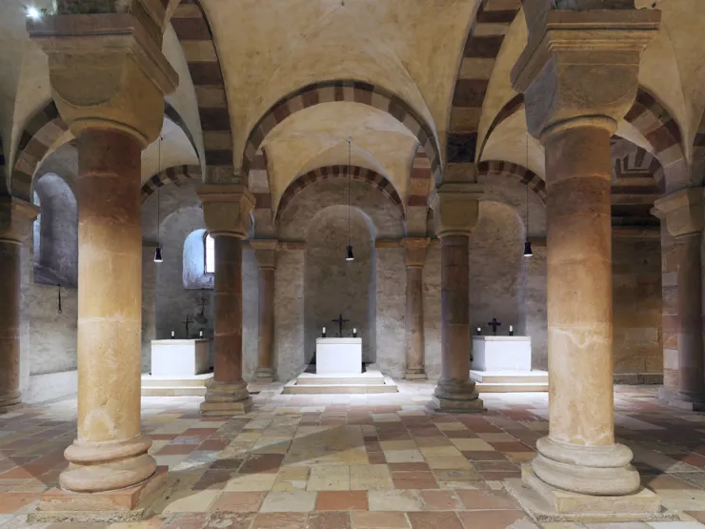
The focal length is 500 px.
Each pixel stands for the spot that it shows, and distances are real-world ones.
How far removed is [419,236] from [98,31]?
10.2 metres

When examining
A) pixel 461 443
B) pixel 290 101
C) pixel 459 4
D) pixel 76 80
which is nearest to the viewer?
pixel 76 80

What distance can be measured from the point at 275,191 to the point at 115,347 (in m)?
9.35

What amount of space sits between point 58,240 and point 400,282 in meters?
8.64

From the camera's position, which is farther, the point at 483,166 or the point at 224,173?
the point at 483,166

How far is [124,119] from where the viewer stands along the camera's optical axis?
12.9 feet

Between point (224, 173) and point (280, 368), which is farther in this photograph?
point (280, 368)

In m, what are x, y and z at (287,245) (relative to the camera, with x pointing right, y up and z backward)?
(-1.81, 0.53, -13.70)

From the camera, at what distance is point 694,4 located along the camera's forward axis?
7.28 metres

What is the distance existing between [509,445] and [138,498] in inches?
159

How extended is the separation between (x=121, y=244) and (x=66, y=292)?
8.66 m

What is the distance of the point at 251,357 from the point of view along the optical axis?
44.8 ft

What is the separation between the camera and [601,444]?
150 inches

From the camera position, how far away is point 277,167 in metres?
12.5

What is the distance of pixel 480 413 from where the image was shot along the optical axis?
7.90m

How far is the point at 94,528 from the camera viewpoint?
11.5 ft

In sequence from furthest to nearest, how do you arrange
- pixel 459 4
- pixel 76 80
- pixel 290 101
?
1. pixel 290 101
2. pixel 459 4
3. pixel 76 80

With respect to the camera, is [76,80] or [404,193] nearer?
[76,80]

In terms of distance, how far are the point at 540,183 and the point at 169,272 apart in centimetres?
1090

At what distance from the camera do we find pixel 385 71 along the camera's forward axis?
8342 mm

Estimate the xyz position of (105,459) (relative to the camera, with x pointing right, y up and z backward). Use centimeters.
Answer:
(-187, -147, -372)

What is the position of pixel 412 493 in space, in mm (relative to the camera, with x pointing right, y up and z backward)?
(504, -1944, -4242)

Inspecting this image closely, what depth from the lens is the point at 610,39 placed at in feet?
12.6
